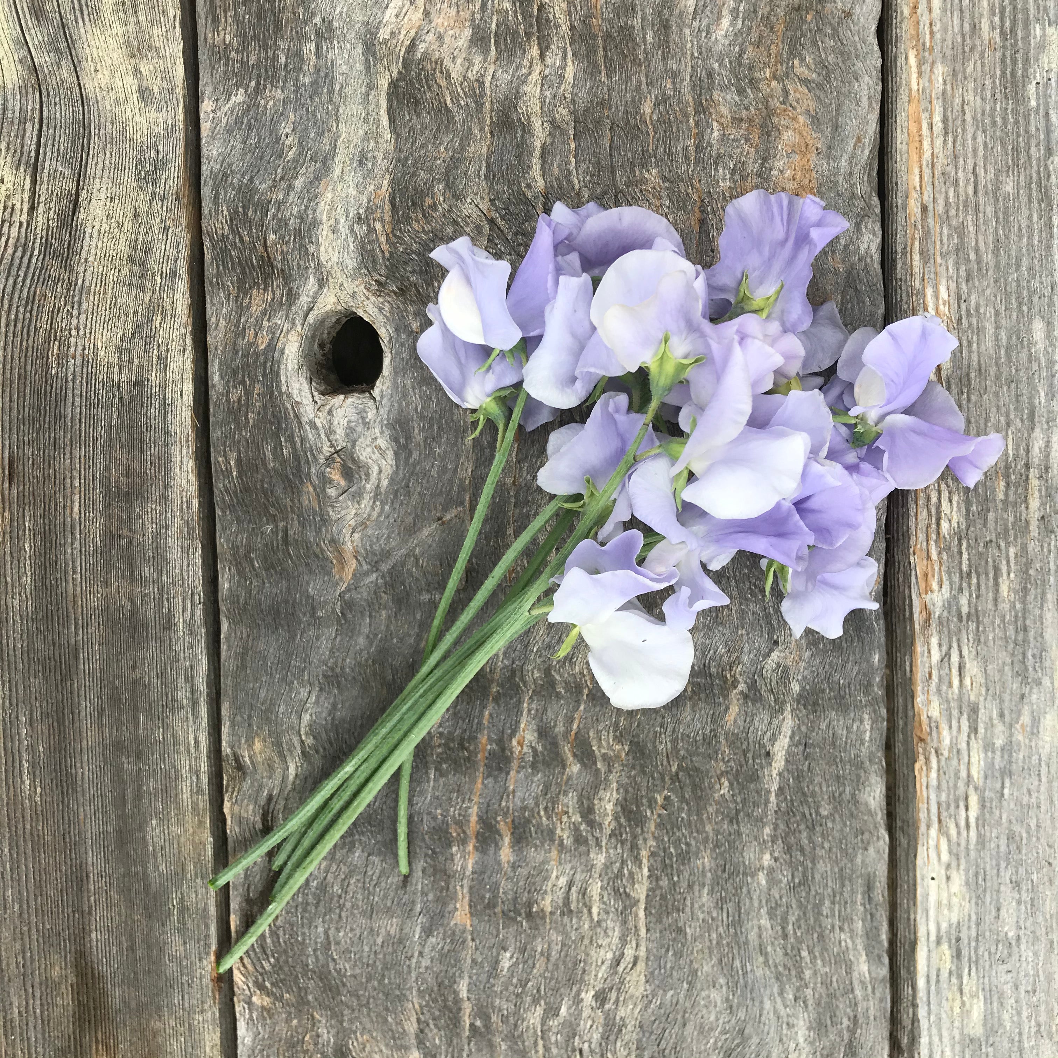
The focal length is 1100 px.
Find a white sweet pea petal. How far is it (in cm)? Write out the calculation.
Position in the image: (750, 473)
Edge pixels: (692, 502), (808, 440)
Apparent span = √((808 − 692)² + (502 − 440)²) = 132 px
Real span ≈ 3.3 cm
Distance = focal length × real span ÷ apparent span = 1100 × 3.3 ÷ 132 = 27.5 cm
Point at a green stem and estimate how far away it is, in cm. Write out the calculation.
Position in the image: (448, 603)
Edge pixels: (397, 866), (524, 387)
Apparent span = √((524 − 397)² + (866 − 387)²) = 496 px
Real span ≈ 14.7 cm
Distance = focal length × real span ÷ apparent span = 1100 × 14.7 ÷ 496 = 32.6 cm
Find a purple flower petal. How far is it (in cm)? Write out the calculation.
Position in the image: (774, 251)
Edge pixels: (756, 296), (795, 196)
Apparent span = √((795 − 756)² + (296 − 196)²) = 107 px
Real span ≈ 3.0 cm
Distance = focal length × real span ÷ apparent span = 1100 × 3.0 ÷ 107 = 30.8 cm
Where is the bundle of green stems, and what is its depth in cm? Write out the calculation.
Position in the image: (430, 681)
Edge pixels: (218, 969), (654, 398)
Apparent span = √((654 − 218)² + (969 − 398)²) = 718 px
Real span ≈ 21.7 cm
Distance = focal length × real span ÷ apparent span = 1100 × 21.7 ÷ 718 = 33.2 cm
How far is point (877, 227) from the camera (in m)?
0.356
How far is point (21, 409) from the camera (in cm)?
37.1
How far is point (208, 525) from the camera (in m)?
0.375
